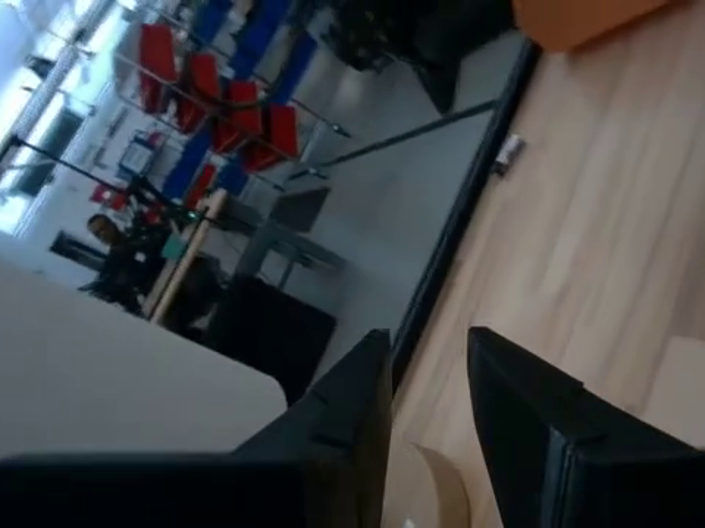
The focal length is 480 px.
Tell me if the spot at pixel (197, 239) is farther away than the spot at pixel (99, 27).

no

2 m — is the spot at pixel (306, 270) closer than that to the camera?

no

How far off is the spot at pixel (466, 266) from whoever took this picture in meters?

0.50

What's the depth to the spot at pixel (516, 269) in meters?

0.43

what is distance of the spot at pixel (9, 206) to the camera
(Unit: meters)

3.68

distance camera the spot at pixel (580, 91)
(Unit: meters)

0.48

